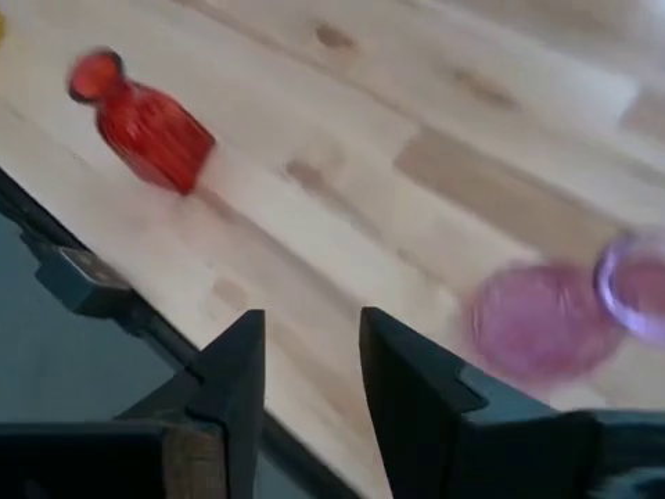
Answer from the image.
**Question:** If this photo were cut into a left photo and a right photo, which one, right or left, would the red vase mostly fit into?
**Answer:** Left.

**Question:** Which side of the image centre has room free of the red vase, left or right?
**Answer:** Right.

